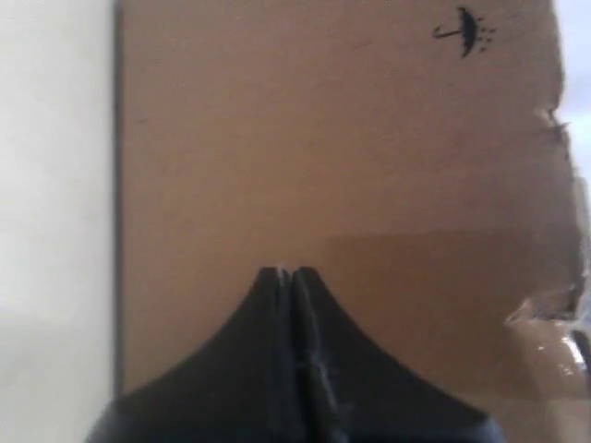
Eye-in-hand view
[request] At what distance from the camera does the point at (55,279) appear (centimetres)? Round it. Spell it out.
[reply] twenty centimetres
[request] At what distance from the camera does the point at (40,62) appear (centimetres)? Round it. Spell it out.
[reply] twenty-one centimetres
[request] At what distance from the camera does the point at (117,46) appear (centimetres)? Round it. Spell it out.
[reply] twenty-five centimetres
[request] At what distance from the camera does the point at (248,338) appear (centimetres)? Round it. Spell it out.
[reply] eight centimetres
